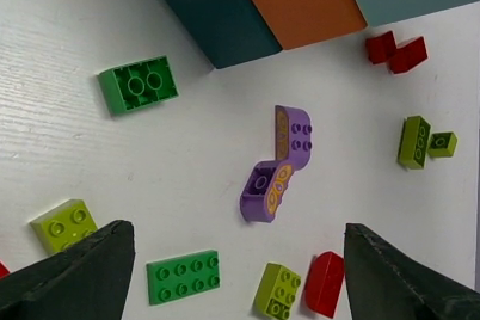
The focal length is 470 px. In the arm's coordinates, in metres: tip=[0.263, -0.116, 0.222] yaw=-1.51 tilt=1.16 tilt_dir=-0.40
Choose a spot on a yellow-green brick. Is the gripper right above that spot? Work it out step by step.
Yellow-green brick: at (67, 223)
Going straight down, the gripper lands at: (14, 223)
Gap right in the image ≈ 0.026 m
Gap up in the image ≈ 0.000 m
Image right, in the arm's axes = (cos(yaw), sin(yaw)) = (cos(-1.51), sin(-1.51)) = (0.061, -0.998)
Image up, in the arm's axes = (-sin(yaw), cos(yaw)) = (0.998, 0.061)
Move = gap right × image right + gap up × image up = 0.026 × (0.061, -0.998) + 0.000 × (0.998, 0.061) = (0.002, -0.026) m
Goal = tip + move = (0.263, -0.116) + (0.002, -0.026) = (0.265, -0.142) m
Length of the move = √(0.002² + (-0.026)²) = 0.026 m
Lined up (within 0.02 m)? 0.026 ≥ 0.02, so no
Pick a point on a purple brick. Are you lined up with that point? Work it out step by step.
Purple brick: at (293, 121)
Going straight down, the gripper lands at: (14, 223)
Gap right in the image ≈ 0.238 m
Gap up in the image ≈ 0.095 m
Image right, in the arm's axes = (cos(yaw), sin(yaw)) = (cos(-1.51), sin(-1.51)) = (0.061, -0.998)
Image up, in the arm's axes = (-sin(yaw), cos(yaw)) = (0.998, 0.061)
Move = gap right × image right + gap up × image up = 0.238 × (0.061, -0.998) + 0.095 × (0.998, 0.061) = (0.109, -0.232) m
Goal = tip + move = (0.263, -0.116) + (0.109, -0.232) = (0.372, -0.348) m
Length of the move = √(0.109² + (-0.232)²) = 0.256 m
Lined up (within 0.02 m)? 0.256 ≥ 0.02, so no
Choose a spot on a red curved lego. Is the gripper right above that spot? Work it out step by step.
Red curved lego: at (325, 282)
Going straight down, the gripper lands at: (14, 223)
Gap right in the image ≈ 0.291 m
Gap up in the image ≈ -0.063 m
Image right, in the arm's axes = (cos(yaw), sin(yaw)) = (cos(-1.51), sin(-1.51)) = (0.061, -0.998)
Image up, in the arm's axes = (-sin(yaw), cos(yaw)) = (0.998, 0.061)
Move = gap right × image right + gap up × image up = 0.291 × (0.061, -0.998) + (-0.063) × (0.998, 0.061) = (-0.045, -0.294) m
Goal = tip + move = (0.263, -0.116) + (-0.045, -0.294) = (0.218, -0.410) m
Length of the move = √((-0.045)² + (-0.294)²) = 0.297 m
Lined up (within 0.02 m)? 0.297 ≥ 0.02, so no
